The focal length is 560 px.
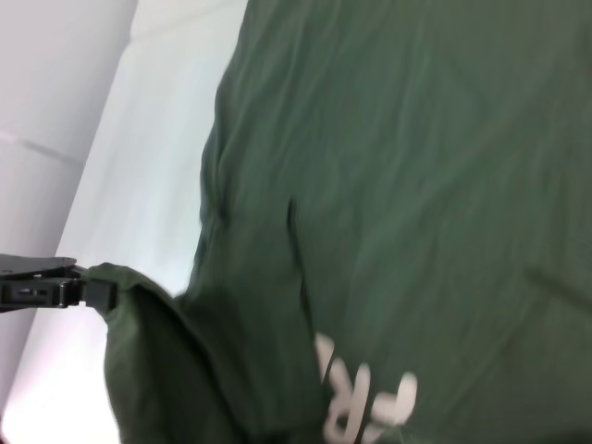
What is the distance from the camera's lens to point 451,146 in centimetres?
37.2

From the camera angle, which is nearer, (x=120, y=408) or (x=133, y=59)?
(x=120, y=408)

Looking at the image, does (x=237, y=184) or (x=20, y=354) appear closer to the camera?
(x=237, y=184)

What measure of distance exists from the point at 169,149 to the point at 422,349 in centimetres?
44.7

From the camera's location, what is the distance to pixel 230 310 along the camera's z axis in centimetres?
48.2

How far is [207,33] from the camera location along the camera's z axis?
696mm

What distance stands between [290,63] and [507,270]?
1.010 feet

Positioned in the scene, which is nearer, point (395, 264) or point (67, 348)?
point (395, 264)

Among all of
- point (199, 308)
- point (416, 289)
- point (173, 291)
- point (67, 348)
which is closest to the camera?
point (416, 289)

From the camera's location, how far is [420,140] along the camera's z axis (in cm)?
39.3

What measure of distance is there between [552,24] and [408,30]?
0.389ft

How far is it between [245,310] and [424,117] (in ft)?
0.699

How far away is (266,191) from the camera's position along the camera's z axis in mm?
499

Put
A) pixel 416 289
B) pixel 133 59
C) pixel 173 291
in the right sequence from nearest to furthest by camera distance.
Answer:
pixel 416 289
pixel 173 291
pixel 133 59

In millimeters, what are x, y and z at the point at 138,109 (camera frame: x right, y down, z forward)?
(-228, -160, 786)

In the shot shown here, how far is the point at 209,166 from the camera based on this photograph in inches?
23.67

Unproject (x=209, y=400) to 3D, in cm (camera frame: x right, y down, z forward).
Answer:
(-6.5, 12.5, 40.0)

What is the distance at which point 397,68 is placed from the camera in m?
0.430

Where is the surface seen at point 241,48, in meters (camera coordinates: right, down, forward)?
(-0.065, -0.193, 0.617)

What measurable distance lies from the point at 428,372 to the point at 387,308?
0.170 feet

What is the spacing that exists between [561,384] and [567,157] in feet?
0.398

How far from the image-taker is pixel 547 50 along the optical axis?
0.339 meters

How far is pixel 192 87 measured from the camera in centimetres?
68.5
